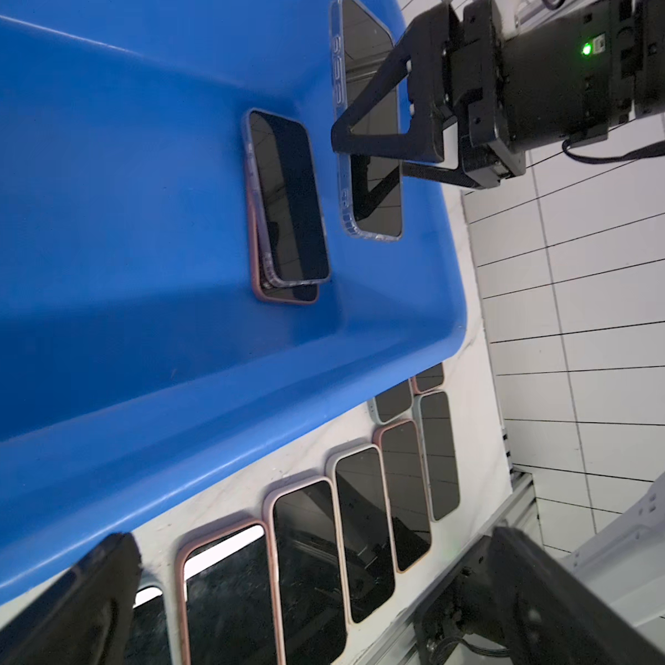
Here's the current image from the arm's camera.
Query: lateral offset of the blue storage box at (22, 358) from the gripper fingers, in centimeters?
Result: 16.4 to the left
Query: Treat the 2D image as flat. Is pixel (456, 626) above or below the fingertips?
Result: below
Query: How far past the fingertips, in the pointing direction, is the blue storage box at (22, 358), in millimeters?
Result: 129
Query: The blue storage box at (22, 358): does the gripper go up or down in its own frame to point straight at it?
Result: down
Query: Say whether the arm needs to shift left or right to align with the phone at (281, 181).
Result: left
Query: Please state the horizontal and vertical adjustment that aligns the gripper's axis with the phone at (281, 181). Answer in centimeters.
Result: 1.4 to the left, 4.9 up
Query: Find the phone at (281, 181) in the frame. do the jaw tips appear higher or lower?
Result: lower
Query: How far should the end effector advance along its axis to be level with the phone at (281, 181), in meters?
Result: 0.299
